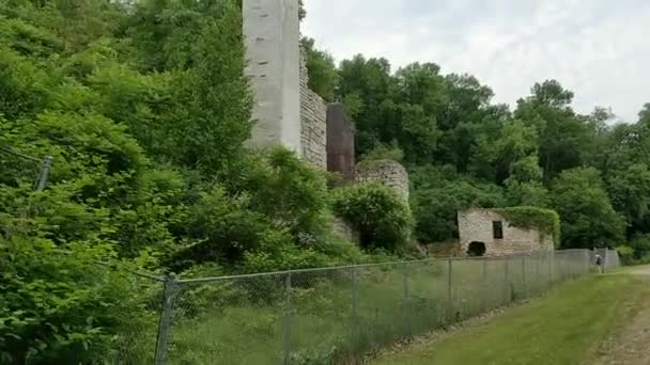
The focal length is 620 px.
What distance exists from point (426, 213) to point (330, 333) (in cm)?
4127

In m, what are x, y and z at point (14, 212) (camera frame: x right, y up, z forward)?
(-2.49, -0.24, 4.95)

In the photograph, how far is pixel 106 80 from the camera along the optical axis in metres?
10.8

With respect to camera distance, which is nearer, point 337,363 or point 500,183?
point 337,363

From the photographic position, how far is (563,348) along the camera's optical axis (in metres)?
9.10

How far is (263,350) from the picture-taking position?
6426 mm

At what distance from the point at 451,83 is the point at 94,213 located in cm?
6931

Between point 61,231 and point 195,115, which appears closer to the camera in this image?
point 61,231

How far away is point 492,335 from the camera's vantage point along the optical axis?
1080 cm

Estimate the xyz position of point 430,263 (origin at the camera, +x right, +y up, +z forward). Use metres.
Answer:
(1.99, -1.52, 11.63)

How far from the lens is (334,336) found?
8102mm

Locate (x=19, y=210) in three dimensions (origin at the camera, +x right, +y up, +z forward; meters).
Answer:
(-2.46, -0.23, 4.96)

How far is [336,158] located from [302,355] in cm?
1302

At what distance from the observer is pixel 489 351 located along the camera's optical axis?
9.25m

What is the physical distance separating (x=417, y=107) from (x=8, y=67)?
54.5 m

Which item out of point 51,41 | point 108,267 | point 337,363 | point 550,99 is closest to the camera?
point 108,267

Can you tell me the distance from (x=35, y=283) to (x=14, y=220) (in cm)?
70

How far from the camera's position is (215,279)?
211 inches

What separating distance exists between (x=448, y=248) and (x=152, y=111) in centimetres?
3444

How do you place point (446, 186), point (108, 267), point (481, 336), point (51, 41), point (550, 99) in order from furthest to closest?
point (550, 99) → point (446, 186) → point (51, 41) → point (481, 336) → point (108, 267)

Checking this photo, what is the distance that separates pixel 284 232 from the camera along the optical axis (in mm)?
10906

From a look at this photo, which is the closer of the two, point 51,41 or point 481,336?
point 481,336

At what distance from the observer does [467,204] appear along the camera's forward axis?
50.7 m
